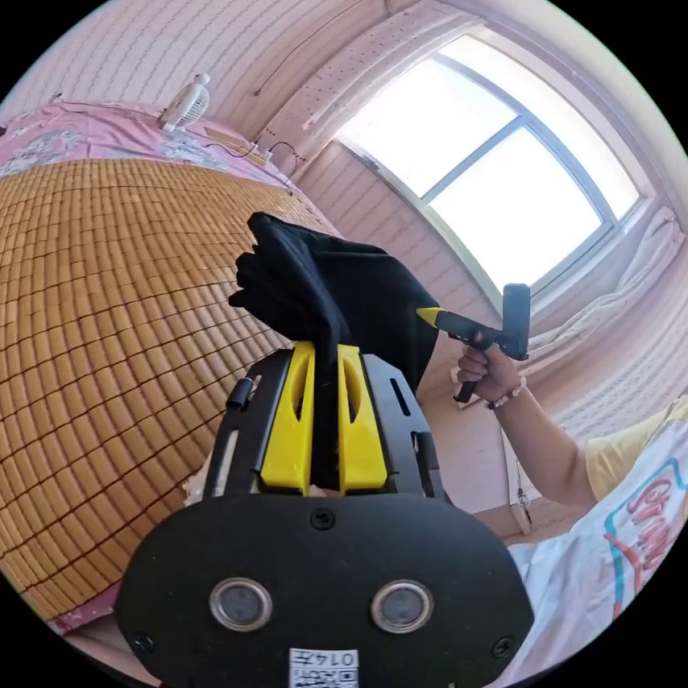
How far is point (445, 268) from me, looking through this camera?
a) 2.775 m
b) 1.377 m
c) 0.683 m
b) 1.377 m
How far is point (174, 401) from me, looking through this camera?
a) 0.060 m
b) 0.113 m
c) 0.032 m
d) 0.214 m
d) 0.214 m
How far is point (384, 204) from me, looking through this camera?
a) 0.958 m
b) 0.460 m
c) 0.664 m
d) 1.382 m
d) 1.382 m
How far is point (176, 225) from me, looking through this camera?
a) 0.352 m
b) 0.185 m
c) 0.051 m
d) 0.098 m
a) 0.352 m
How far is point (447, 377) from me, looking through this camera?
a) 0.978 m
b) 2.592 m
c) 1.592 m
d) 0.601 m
c) 1.592 m
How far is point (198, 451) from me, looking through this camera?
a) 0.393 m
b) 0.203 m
b) 0.203 m
